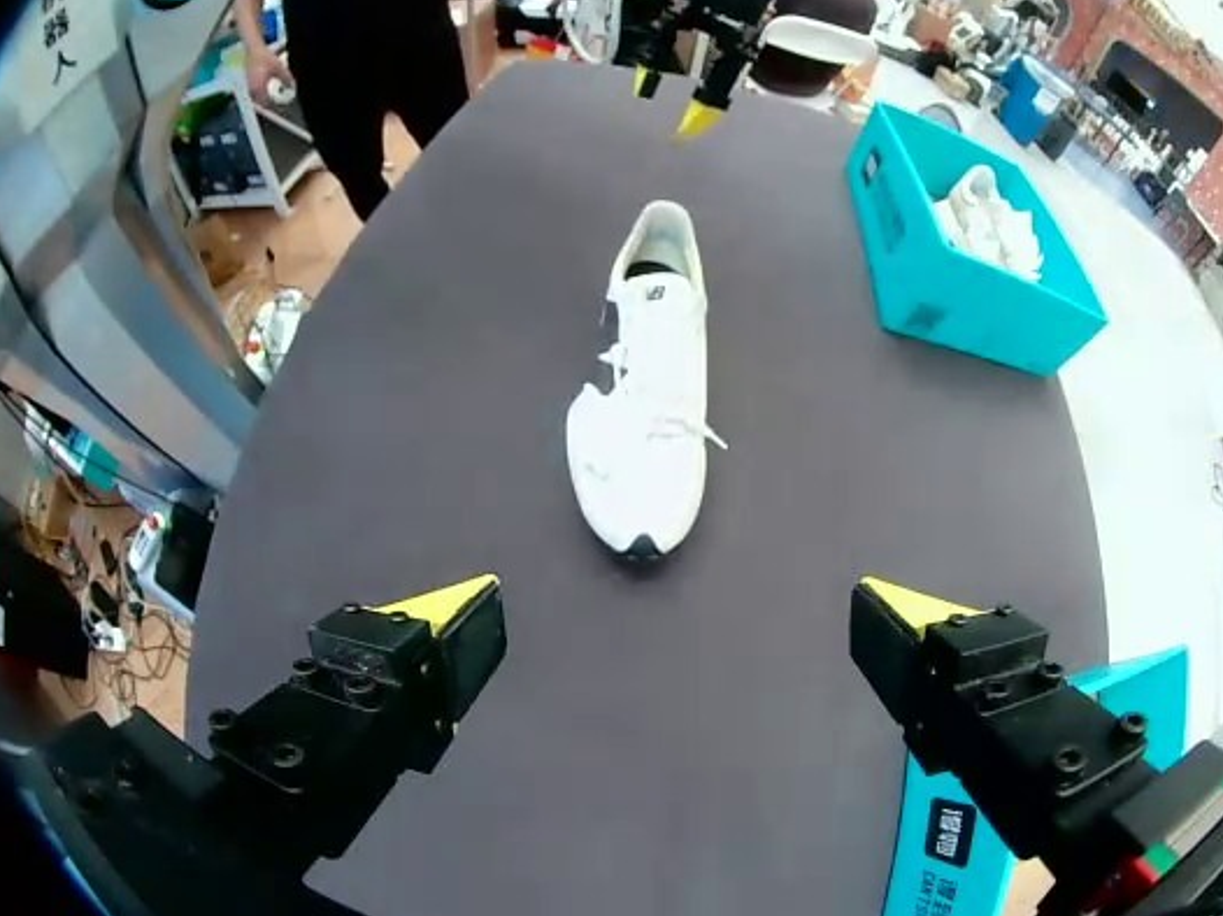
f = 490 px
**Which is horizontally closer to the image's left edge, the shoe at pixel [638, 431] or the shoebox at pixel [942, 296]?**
The shoe.

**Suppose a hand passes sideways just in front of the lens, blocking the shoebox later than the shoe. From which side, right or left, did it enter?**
Left.

